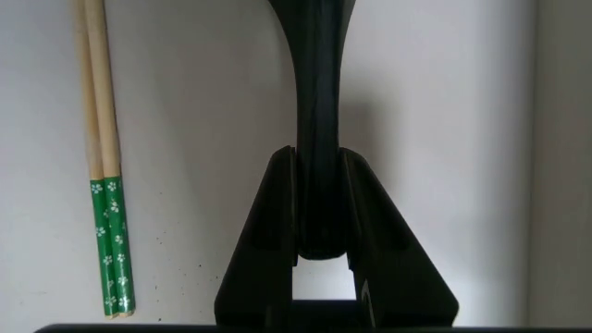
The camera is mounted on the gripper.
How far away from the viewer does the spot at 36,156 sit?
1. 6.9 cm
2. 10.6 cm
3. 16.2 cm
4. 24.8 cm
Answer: 3.
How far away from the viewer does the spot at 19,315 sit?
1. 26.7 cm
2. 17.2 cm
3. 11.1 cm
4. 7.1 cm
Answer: 2.
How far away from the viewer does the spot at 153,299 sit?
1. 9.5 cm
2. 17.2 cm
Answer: 2.
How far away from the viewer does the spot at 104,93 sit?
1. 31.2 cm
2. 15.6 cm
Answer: 2.
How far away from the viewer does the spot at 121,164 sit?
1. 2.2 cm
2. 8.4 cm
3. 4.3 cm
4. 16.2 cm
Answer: 4.
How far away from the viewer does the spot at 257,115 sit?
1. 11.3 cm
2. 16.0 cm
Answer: 2.
